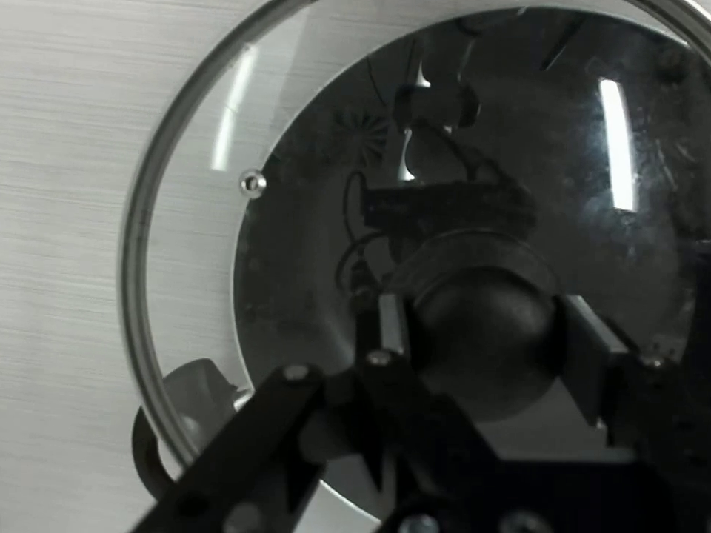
[request] Give the depth of pixel column 181, row 483 relative to the camera.
Options: 6.0 inches | 3.5 inches
[reply] 3.5 inches
[request] Give the depth of pixel column 572, row 487 relative to the camera.
Options: 5.8 inches | 2.1 inches | 3.5 inches
[reply] 3.5 inches
[request] Give the depth of pixel column 483, row 319 relative to the camera.
Options: 5.8 inches | 4.0 inches | 2.8 inches | 1.9 inches
[reply] 5.8 inches
[request] Give the depth of pixel column 383, row 161 relative to the camera.
Options: 3.6 inches | 7.7 inches
[reply] 7.7 inches
[request] Give the depth of pixel column 355, row 207 relative to the camera.
Options: 2.3 inches | 1.3 inches | 7.8 inches | 4.3 inches
[reply] 7.8 inches
[request] Give the depth of pixel column 472, row 75 relative to the camera.
Options: 15.7 inches | 7.4 inches | 5.1 inches | 10.8 inches
[reply] 7.4 inches
[request] I want to know how far pixel column 275, row 190 is from the camera.
Options: 83.4 inches | 38.0 inches | 17.3 inches | 7.9 inches
[reply] 7.9 inches
[request] Estimate the real-world distance between pixel column 383, row 161 and pixel column 355, row 207. Give it in inches.
[reply] 0.8 inches.
